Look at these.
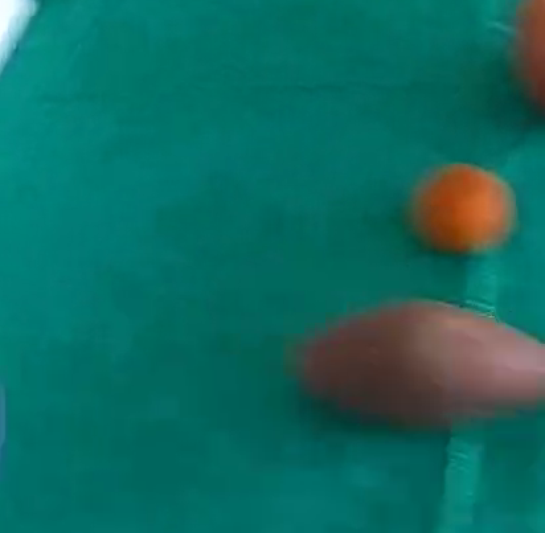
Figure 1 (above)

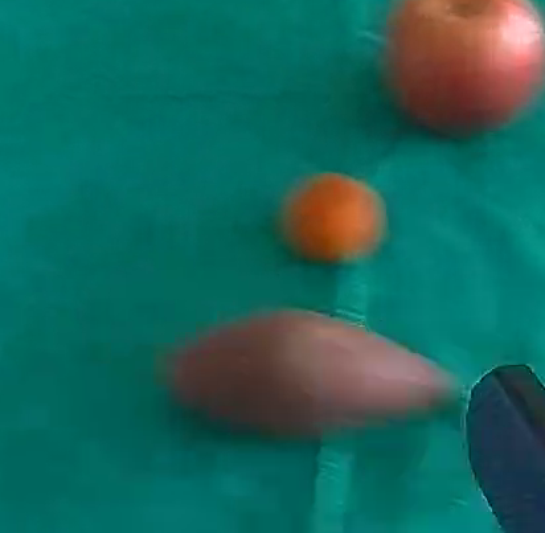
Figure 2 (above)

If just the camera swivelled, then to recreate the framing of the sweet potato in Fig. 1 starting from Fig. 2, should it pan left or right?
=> left
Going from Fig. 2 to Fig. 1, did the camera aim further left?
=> yes
